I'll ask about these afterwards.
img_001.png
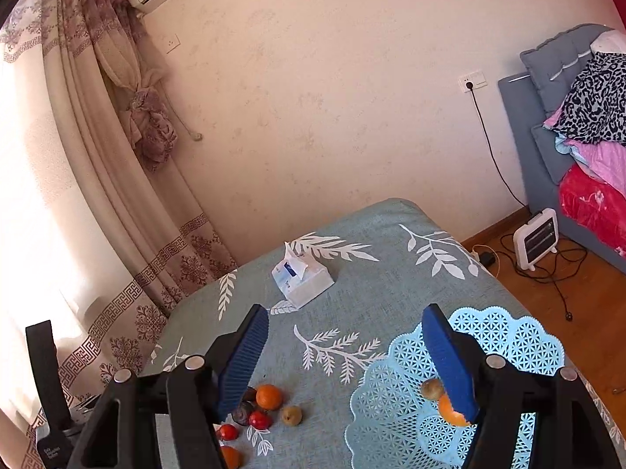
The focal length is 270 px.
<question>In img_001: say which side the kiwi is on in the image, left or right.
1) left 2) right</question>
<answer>2</answer>
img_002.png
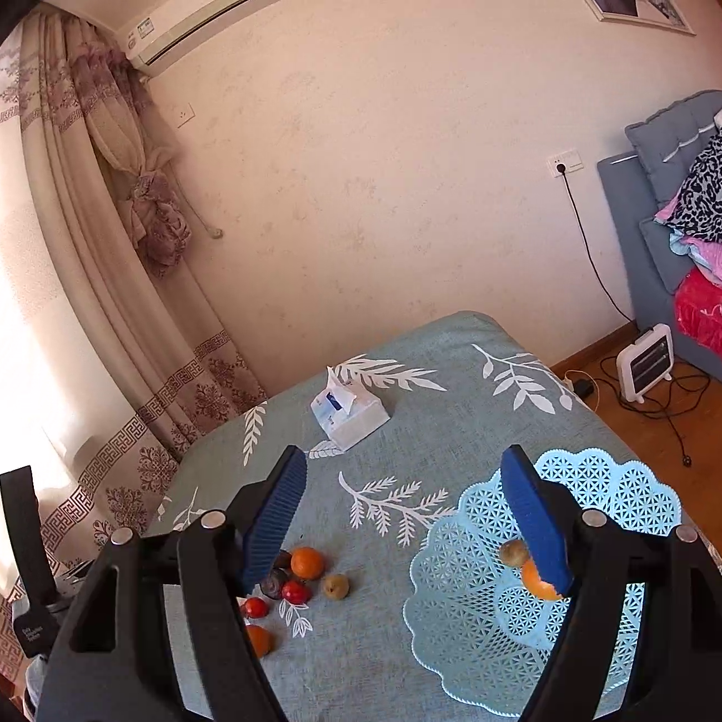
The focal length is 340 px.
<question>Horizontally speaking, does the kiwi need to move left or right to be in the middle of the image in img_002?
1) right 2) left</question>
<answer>2</answer>
